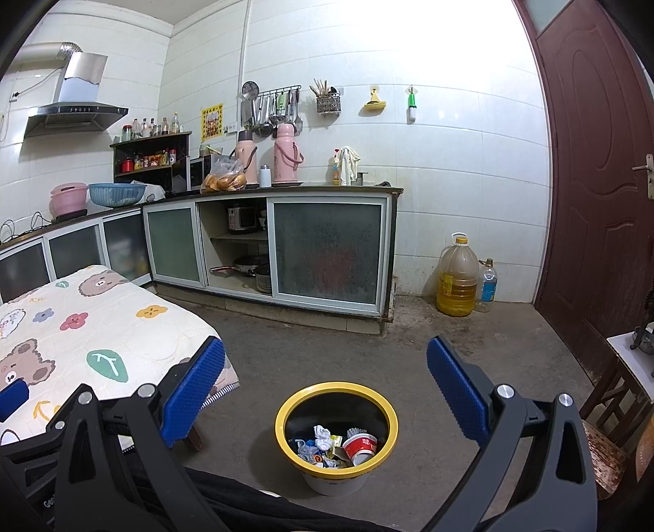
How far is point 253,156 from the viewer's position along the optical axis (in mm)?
1505

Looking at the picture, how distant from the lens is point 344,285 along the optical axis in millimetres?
1244

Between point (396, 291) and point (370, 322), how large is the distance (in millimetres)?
559

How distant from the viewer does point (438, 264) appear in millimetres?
1578

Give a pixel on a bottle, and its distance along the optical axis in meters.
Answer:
(489, 285), 1.357 meters

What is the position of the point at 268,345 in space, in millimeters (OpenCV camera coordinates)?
(-291, 389, 1182)

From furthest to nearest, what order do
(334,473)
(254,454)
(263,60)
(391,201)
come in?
(263,60)
(391,201)
(254,454)
(334,473)

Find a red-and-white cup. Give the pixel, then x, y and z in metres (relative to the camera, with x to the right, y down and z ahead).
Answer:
(360, 447), at (0.077, 0.422, 0.473)

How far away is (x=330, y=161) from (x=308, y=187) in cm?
59.2

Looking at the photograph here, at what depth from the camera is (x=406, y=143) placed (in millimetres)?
1408

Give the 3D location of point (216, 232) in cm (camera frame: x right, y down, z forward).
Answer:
(-73.5, -22.8, 154.9)

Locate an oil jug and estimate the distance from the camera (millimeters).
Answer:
[458,278], 1345 millimeters

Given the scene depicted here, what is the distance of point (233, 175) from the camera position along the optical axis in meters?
1.28

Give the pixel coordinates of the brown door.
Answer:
[593, 205]

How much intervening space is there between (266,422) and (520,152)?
80.18 inches

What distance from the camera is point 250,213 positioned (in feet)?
5.24

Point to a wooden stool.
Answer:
(605, 450)

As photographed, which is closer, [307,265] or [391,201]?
[391,201]

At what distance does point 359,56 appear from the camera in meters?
1.29

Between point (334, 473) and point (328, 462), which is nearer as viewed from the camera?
point (334, 473)

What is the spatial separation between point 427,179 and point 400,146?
0.27 metres

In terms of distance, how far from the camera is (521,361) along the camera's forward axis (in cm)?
89.3
